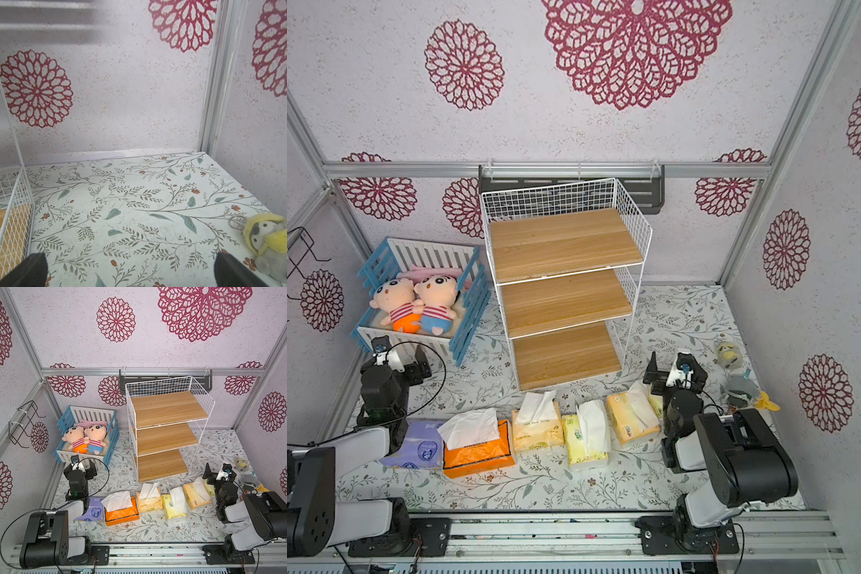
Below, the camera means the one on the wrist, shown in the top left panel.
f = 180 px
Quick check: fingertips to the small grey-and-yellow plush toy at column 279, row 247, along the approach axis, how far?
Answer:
~8.3 centimetres
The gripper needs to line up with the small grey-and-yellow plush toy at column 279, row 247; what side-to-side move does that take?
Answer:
16.8 centimetres right
